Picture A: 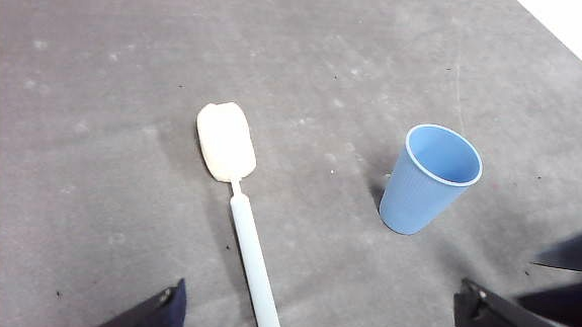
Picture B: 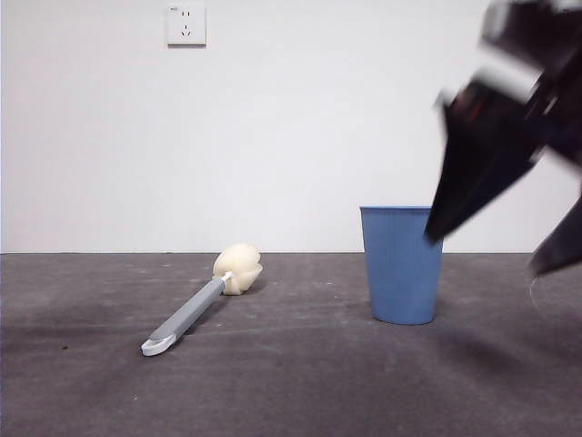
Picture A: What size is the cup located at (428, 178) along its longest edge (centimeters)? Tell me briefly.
About 12.4 cm, I think.
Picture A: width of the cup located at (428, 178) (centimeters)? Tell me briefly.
Maybe 7.1 cm.
